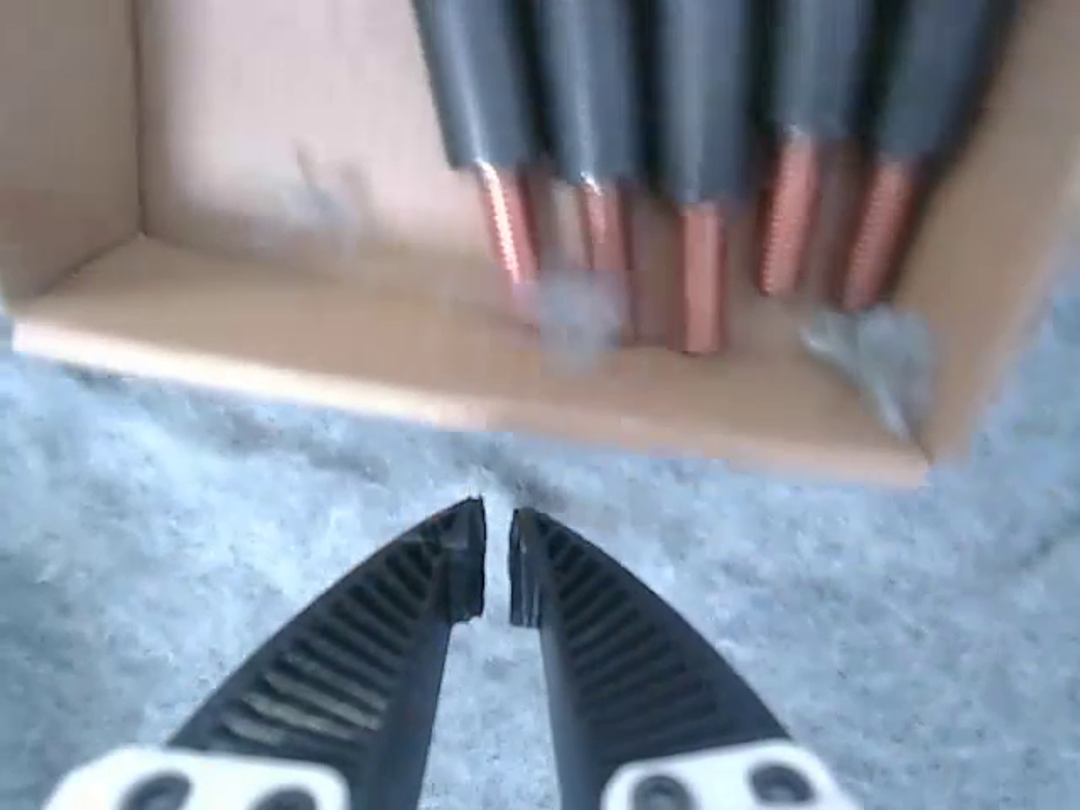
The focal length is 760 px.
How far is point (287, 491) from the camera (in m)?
0.174
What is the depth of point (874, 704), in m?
0.191
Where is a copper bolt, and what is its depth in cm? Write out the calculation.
Position in the image: (699, 280)
Edges: (702, 205), (706, 353)
Size in the image = √((706 - 702)² + (353 - 205)²) = 148 px
Actual size ≈ 2.8 cm
Distance from the camera = focal length × actual size / size in the image = 760 × 2.8 / 148 = 14.4 cm
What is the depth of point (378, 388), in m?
0.127
